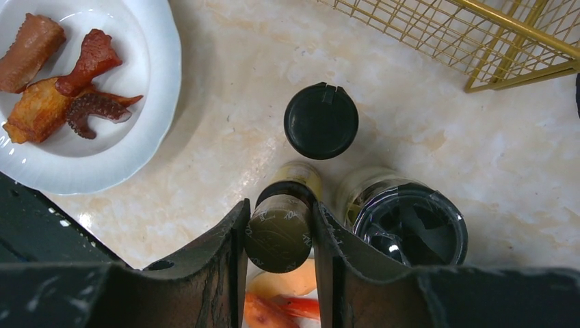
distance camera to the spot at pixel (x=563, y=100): 24.4 centimetres.
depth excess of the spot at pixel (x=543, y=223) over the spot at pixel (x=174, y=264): 18.3 centimetres.
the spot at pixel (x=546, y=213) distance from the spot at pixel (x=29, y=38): 46.4 centimetres.
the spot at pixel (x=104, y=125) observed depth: 27.0 centimetres.
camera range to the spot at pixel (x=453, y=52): 24.7 centimetres.
